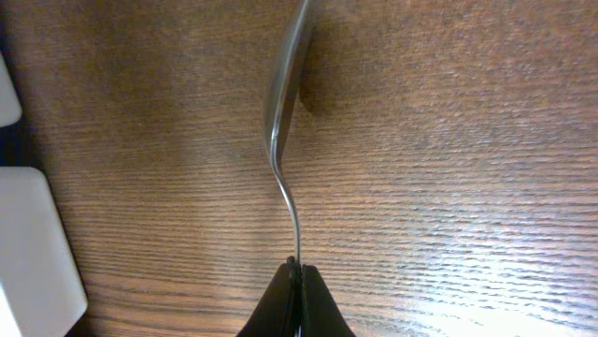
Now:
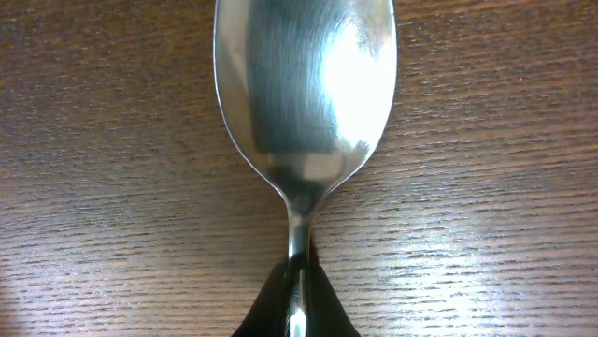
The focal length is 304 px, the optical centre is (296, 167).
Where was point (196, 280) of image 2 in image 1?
[386, 208]
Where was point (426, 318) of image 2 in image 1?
out of view
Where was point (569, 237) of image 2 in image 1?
out of view
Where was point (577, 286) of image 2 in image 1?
out of view
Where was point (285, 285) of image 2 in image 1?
on the gripper
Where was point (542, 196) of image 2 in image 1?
out of view
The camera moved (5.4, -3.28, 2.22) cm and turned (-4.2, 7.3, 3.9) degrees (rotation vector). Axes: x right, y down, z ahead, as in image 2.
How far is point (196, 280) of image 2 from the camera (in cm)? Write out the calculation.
Same point in image 1: (386, 208)
Lens distortion: small
Corrected for the turn = (386, 208) rotated by (4.2, -7.3, -3.9) degrees = (346, 180)
Parallax in x = 346 - 196 = 150 px
Pixels from centre = 346 - 296 = 50 px
Depth = (focal length · move right - pixels from centre · move ahead) / parallax = (304 · 5.4 - 50 · 2.22) / 150 = (1641.6 - 111) / 150 = 1530.6 / 150 = 10.2 cm
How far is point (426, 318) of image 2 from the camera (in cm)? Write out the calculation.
Same point in image 1: out of view, so can't triangulate
Depth ≈ 10.0 cm
